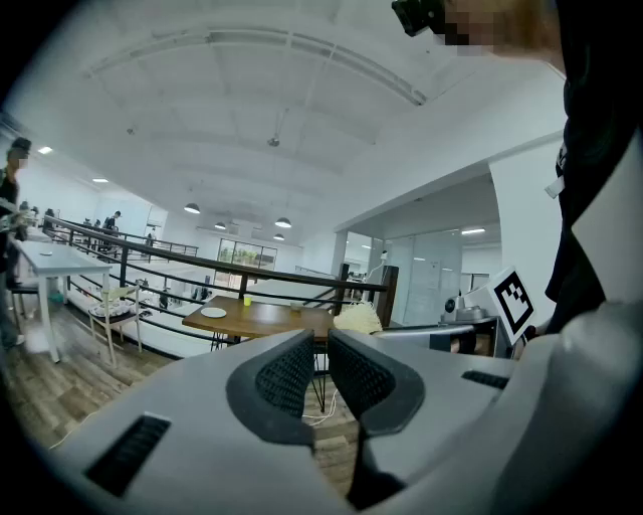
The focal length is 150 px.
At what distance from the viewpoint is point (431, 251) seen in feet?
10.320

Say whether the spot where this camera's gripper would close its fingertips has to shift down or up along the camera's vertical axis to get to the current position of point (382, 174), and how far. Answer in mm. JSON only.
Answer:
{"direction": "up", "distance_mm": 1383}

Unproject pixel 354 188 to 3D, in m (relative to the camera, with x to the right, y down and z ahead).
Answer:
(0.697, -1.474, 3.064)

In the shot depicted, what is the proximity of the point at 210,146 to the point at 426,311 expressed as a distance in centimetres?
639.4

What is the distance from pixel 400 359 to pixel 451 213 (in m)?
3.642

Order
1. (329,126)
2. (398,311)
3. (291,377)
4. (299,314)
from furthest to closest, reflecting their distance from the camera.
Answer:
(398,311) > (329,126) > (299,314) > (291,377)

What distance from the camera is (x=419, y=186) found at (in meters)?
1.486

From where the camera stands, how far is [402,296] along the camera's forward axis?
3712mm

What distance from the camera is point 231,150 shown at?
291.9cm

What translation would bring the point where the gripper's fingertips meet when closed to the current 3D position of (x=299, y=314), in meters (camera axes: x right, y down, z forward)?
(-0.183, 0.408, 1.071)

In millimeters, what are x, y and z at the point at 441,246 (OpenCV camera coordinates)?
(2698, -234, 2913)

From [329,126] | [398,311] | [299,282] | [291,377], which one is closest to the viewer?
[291,377]

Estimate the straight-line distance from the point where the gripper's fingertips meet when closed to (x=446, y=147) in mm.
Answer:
1997

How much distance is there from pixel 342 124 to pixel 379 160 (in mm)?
945

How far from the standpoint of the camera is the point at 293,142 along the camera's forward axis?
9.181 ft

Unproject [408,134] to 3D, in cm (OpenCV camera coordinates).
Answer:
(119.3, -169.5, 159.0)

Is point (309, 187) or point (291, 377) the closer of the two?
point (291, 377)

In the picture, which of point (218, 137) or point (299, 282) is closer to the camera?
point (299, 282)

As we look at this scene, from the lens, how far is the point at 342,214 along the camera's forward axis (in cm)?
355.0

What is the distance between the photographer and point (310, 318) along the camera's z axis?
1128mm

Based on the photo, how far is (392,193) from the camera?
6.346ft

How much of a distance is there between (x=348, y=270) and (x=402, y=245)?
82.00 inches

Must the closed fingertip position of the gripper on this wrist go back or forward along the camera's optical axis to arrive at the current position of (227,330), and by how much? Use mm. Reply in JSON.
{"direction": "forward", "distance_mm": 559}

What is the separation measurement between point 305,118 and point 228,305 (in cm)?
308.8

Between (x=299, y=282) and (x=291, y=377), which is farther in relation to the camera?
(x=299, y=282)

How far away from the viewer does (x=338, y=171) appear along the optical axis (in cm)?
356.9

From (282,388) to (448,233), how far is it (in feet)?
13.031
